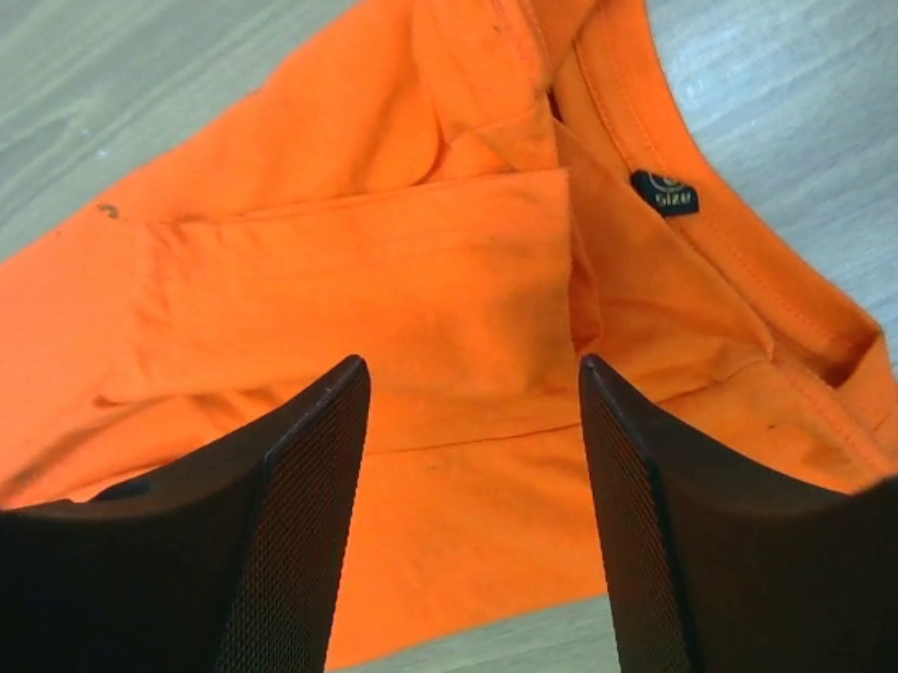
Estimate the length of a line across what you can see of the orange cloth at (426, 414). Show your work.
True size ≈ 20.9 cm
Edge pixels: (234, 107), (547, 606)
Apparent size = √((547 − 234)² + (606 − 107)²) = 589 px
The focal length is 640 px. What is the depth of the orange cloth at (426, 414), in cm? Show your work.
Distance = focal length × true size / apparent size = 640 × 20.9 / 589 = 22.7 cm
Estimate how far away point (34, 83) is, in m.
0.25
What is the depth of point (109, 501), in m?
0.07
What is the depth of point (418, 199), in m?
0.20
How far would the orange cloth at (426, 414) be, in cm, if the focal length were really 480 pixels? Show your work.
Distance = focal length × true size / apparent size = 480 × 20.9 / 589 = 17.0 cm
